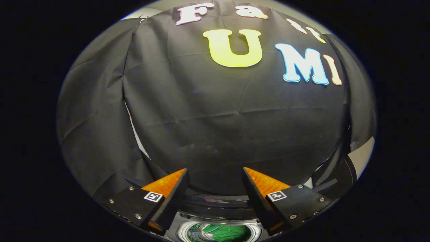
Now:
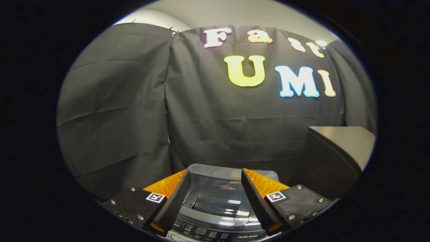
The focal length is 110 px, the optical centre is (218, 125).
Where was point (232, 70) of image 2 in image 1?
[216, 47]
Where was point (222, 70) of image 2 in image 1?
[201, 48]
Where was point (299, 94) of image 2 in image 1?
[307, 79]
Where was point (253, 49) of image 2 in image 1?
[244, 23]
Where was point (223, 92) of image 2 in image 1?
[203, 77]
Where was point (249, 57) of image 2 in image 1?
[239, 31]
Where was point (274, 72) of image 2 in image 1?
[275, 50]
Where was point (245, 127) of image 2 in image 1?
[238, 124]
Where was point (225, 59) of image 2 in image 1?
[204, 33]
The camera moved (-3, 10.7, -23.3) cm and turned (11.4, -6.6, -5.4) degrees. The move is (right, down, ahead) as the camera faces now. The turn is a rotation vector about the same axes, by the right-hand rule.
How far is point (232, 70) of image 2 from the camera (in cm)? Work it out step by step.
Same point in image 1: (216, 47)
Lens distortion: too large to triangulate
Depth ≈ 75.4 cm
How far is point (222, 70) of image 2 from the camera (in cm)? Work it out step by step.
Same point in image 1: (201, 48)
Lens distortion: too large to triangulate
Depth ≈ 76.1 cm
